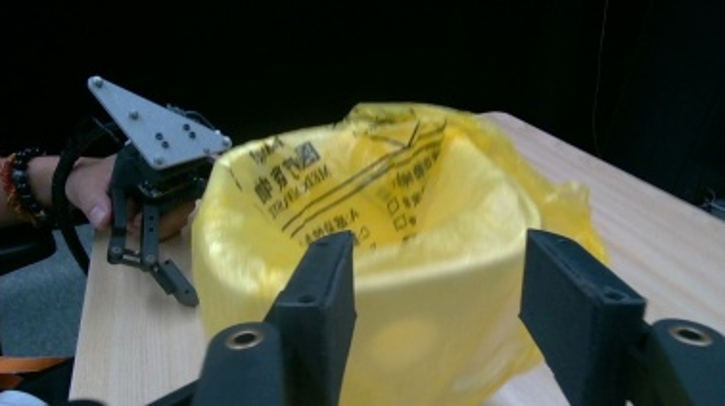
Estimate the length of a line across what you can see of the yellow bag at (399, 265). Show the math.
Actual size ~ 15.4 cm
Opposite edges: (303, 131), (492, 394)
Size in pixels = sqrt((492 - 303)**2 + (394 - 131)**2) = 324 px
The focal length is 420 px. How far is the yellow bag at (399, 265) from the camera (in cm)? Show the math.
Distance = focal length * actual size / size in pixels = 420 * 15.4 / 324 = 20.0 cm
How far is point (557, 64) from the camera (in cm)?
143.9
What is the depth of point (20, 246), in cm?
37.8
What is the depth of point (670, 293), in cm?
35.4
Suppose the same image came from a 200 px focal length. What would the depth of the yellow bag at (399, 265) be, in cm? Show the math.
Distance = focal length * actual size / size in pixels = 200 * 15.4 / 324 = 9.5 cm
